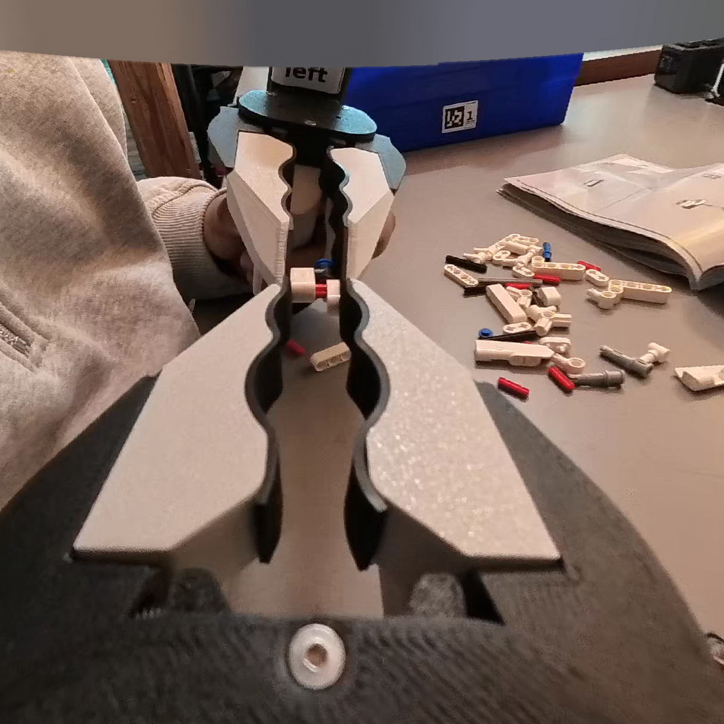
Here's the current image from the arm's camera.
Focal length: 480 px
[INFO] farther target (the spot at pixel x=487, y=513, the spot at pixel x=342, y=275): the spot at pixel x=342, y=275
[INFO] the spot at pixel x=351, y=149 distance from viewpoint: 22.6 centimeters
[INFO] the spot at pixel x=606, y=334 or the spot at pixel x=537, y=438 farther away: the spot at pixel x=606, y=334
[INFO] depth to the spot at pixel x=596, y=133: 53.6 centimeters
[INFO] the spot at pixel x=596, y=133 / the spot at pixel x=351, y=149 distance: 43.3 centimeters
[INFO] lens-to-spot at pixel x=486, y=395 distance: 9.4 centimeters
